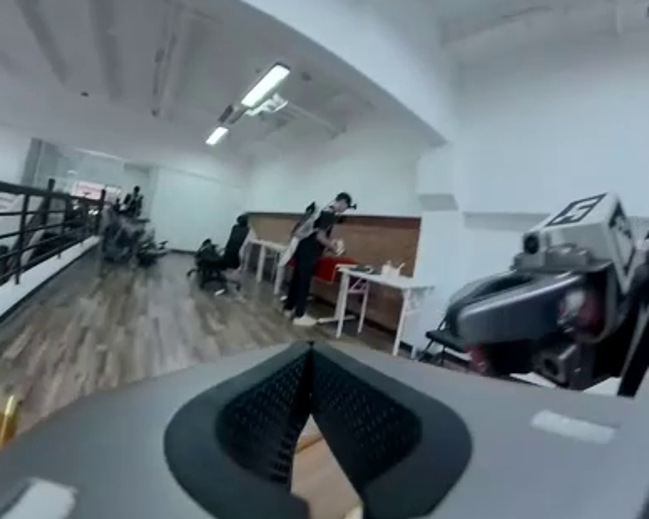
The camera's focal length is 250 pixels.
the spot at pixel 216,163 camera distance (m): 5.29
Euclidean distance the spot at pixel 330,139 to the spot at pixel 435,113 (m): 2.28
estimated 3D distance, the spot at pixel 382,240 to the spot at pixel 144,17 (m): 4.35
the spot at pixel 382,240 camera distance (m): 3.22
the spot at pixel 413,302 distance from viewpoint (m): 2.46
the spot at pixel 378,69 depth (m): 1.46
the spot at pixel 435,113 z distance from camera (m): 1.97
